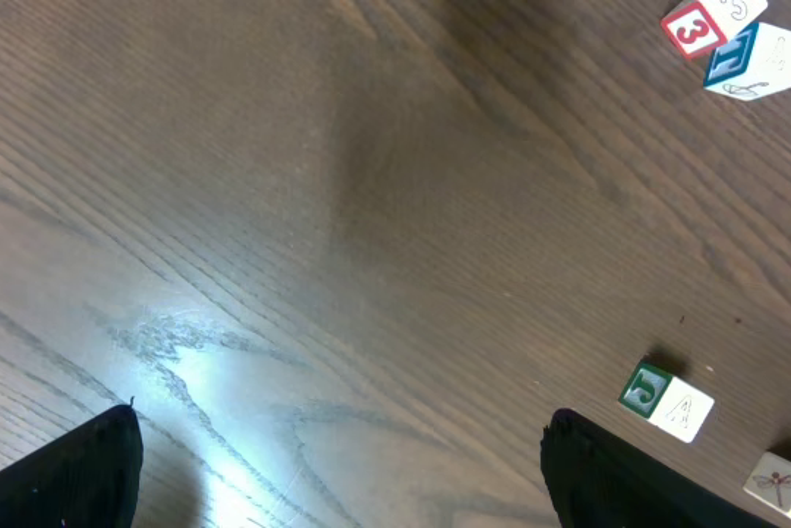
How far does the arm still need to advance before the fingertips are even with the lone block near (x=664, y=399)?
approximately 5.4 inches
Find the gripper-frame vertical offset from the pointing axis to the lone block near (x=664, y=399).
down: 4.5 inches
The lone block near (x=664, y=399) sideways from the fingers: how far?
right: 7.2 inches
